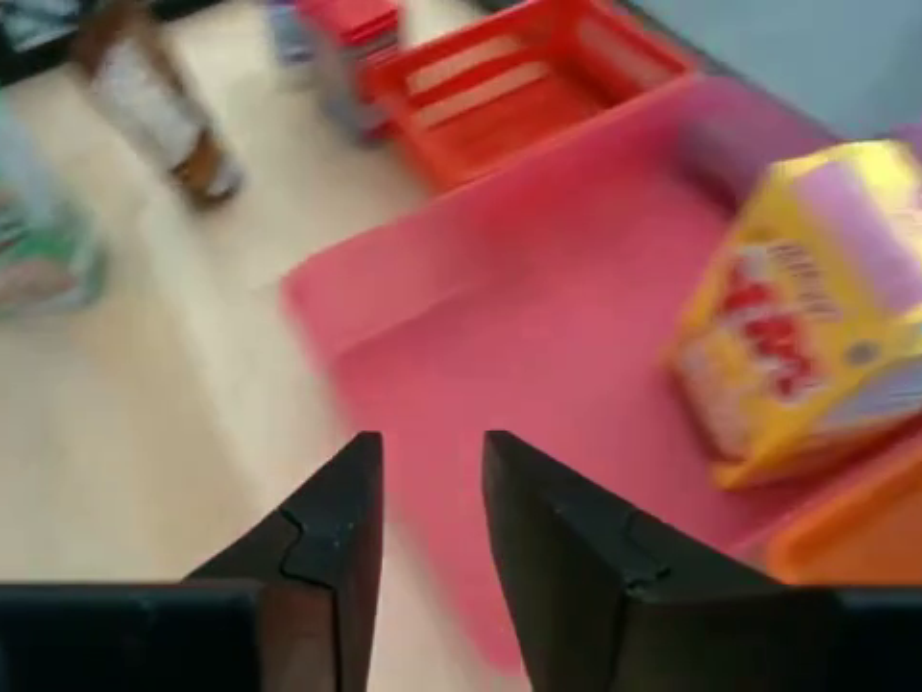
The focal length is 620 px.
### right of the claw: the yellow box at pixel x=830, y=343? Return a boolean.
True

### I'd like the distance from the camera to the yellow box.
0.190 m.

